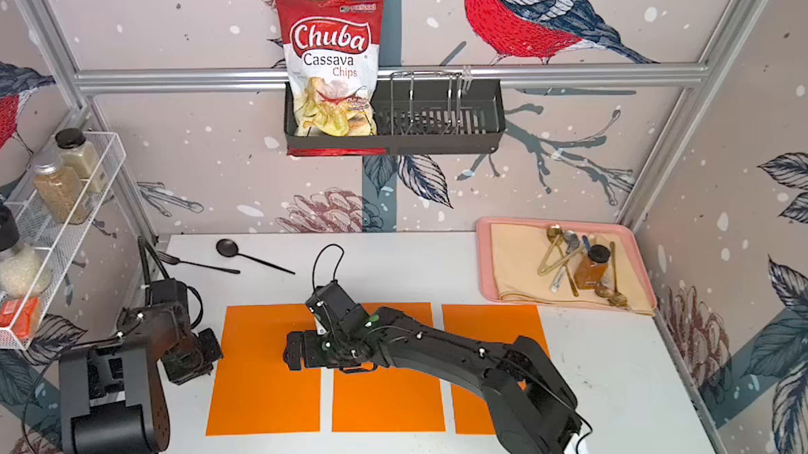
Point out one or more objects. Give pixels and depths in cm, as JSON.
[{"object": "small red packet", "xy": [16, 315], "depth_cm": 64.4}, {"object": "wooden stick utensil", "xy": [615, 289], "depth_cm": 110.5}, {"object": "black spoon", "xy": [227, 247], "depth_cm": 118.6}, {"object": "brown spice jar", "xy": [57, 187], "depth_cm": 76.1}, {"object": "tan spice jar", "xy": [77, 151], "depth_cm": 81.5}, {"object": "small amber bottle", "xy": [590, 271], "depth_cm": 106.8}]
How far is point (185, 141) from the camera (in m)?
1.091
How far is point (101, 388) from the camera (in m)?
0.558
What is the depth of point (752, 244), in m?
0.871
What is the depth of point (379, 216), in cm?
124.3
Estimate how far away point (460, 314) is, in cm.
108.2
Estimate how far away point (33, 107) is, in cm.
86.5
